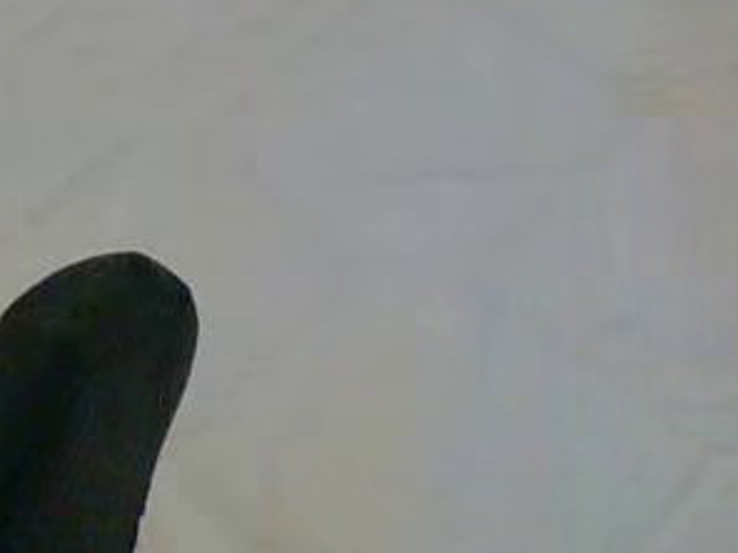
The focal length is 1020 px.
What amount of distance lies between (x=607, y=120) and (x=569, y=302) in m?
0.073

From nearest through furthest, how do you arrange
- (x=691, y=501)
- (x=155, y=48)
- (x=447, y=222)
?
1. (x=691, y=501)
2. (x=447, y=222)
3. (x=155, y=48)

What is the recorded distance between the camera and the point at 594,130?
33.7cm

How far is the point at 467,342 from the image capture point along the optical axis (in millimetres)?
303

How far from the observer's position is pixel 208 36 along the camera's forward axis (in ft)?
1.327

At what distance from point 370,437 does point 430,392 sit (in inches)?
0.85

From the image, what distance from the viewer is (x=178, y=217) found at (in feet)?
1.163

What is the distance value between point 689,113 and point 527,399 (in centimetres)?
11.7

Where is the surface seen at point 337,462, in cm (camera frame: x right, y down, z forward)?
(-0.8, 5.3, 29.2)

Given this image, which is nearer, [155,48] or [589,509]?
[589,509]

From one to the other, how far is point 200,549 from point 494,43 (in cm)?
20.3

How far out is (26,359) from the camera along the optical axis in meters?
0.079

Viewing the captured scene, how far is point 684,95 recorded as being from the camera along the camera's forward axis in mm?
337

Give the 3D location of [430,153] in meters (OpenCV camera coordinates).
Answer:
(0.021, -0.042, 0.347)

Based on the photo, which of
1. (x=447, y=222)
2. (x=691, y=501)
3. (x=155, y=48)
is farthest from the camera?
(x=155, y=48)

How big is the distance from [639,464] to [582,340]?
4.0cm

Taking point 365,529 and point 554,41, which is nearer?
point 365,529

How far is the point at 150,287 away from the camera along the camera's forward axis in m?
0.096

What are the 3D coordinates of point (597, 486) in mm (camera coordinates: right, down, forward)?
(62, 57, 275)

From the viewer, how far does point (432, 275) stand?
319 mm

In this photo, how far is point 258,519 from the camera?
0.949 feet

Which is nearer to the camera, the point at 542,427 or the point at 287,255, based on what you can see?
the point at 542,427
